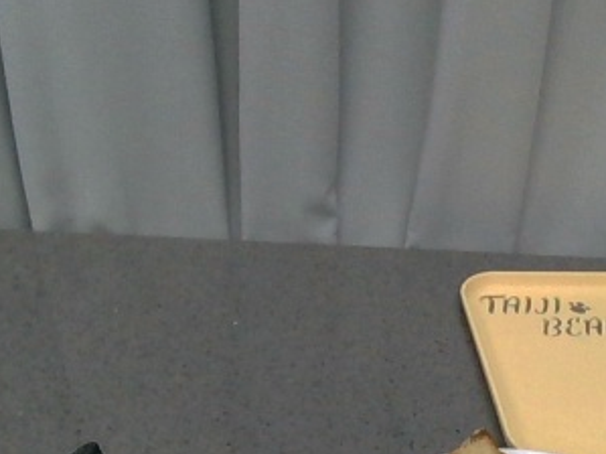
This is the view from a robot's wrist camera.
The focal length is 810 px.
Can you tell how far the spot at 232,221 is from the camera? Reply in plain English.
The distance from the camera to the spot at 232,221 is 733 mm.
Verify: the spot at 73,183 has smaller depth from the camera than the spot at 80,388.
no
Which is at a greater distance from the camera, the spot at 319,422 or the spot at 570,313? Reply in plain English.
Of the spot at 319,422 and the spot at 570,313, the camera is farther from the spot at 570,313.
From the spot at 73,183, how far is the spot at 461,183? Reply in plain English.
From the spot at 73,183 to the spot at 461,183 it is 332 mm.
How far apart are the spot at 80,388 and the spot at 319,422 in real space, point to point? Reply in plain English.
The distance of the spot at 80,388 from the spot at 319,422 is about 162 mm.
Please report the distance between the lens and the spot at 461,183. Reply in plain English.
Relative to the camera, the spot at 461,183 sits at a depth of 689 mm.
